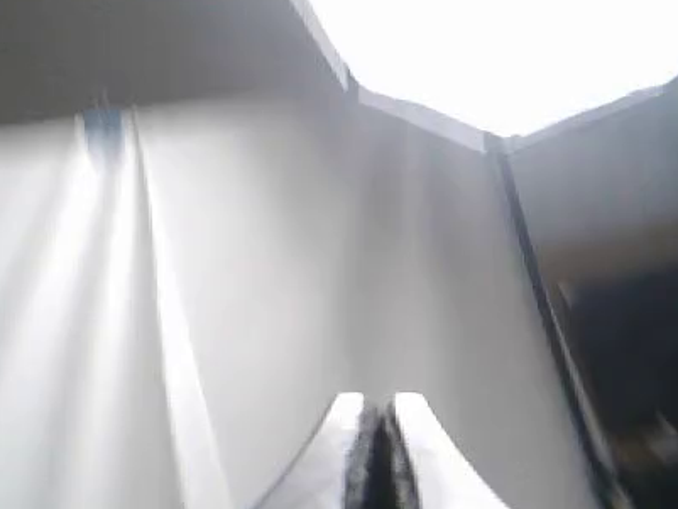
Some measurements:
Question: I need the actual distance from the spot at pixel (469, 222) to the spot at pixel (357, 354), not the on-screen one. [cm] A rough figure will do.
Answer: 33

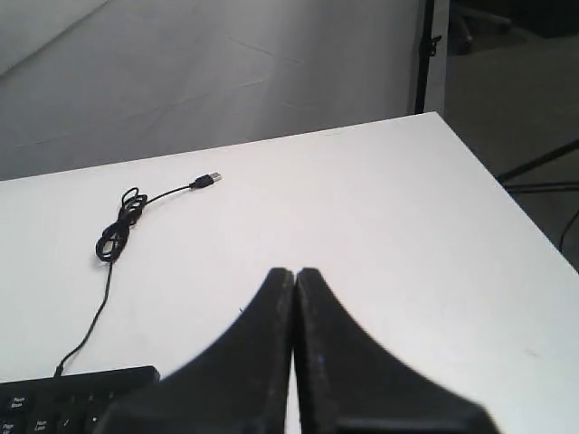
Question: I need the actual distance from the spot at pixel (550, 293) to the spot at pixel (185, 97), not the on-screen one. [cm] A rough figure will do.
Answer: 83

